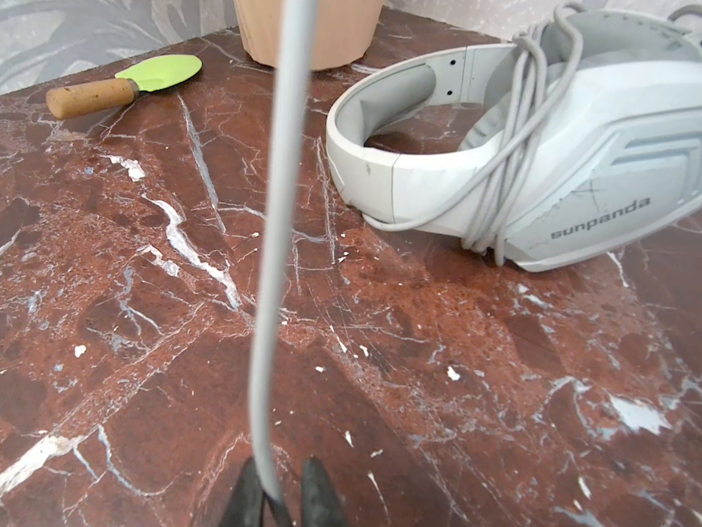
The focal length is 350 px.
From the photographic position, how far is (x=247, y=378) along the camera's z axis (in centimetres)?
16.7

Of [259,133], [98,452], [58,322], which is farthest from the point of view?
[259,133]

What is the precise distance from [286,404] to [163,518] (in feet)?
0.211

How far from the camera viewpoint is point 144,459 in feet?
0.448

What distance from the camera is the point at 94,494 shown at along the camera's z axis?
0.410 feet

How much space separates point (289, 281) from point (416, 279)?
7.5cm

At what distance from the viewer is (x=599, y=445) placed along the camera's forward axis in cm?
17.6

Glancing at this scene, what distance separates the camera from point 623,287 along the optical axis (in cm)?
24.0

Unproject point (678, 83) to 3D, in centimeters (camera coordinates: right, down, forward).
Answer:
(12.6, -6.7, 17.3)

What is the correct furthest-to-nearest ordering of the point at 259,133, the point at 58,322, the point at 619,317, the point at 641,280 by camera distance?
the point at 259,133
the point at 641,280
the point at 619,317
the point at 58,322

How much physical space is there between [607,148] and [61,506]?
0.262 meters

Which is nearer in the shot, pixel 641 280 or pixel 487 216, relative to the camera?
pixel 487 216

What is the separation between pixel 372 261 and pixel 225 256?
9.2 cm

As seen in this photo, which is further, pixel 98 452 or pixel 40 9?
pixel 40 9

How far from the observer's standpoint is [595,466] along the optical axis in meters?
0.170

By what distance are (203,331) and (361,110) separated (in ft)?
0.614

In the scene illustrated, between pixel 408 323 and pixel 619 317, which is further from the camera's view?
pixel 619 317

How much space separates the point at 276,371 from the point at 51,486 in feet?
0.343

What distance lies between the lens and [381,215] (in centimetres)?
21.6

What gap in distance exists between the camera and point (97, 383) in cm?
15.2

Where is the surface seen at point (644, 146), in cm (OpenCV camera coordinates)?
(11.7, -4.5, 17.6)

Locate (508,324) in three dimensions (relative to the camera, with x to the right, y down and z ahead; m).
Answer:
(0.081, 0.031, 0.211)

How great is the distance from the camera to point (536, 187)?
17.9 cm
